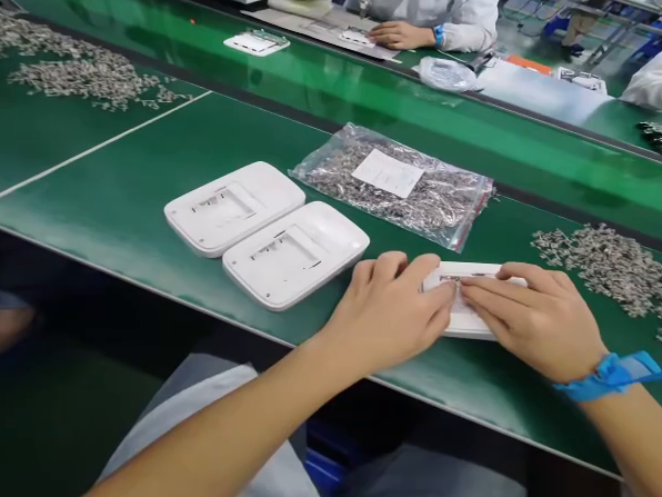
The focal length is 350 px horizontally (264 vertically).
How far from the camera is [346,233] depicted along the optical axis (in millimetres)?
364

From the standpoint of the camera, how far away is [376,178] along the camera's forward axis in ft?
1.426

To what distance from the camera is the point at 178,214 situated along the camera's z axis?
0.378 metres

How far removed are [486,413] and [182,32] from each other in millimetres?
1160

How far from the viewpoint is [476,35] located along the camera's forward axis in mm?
780

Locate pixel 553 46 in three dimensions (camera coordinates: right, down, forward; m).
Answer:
(2.412, -2.858, 3.047)

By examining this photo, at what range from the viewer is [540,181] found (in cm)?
122.4

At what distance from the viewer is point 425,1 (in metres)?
0.762

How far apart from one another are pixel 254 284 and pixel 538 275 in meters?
0.261

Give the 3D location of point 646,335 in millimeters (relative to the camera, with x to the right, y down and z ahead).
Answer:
(372, 133, 414)

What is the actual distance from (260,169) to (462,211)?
0.866ft

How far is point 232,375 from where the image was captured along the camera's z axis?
0.483 meters

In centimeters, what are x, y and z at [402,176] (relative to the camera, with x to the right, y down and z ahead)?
(9.5, -12.7, 44.2)

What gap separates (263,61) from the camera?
0.901m

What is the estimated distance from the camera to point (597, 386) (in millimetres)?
290
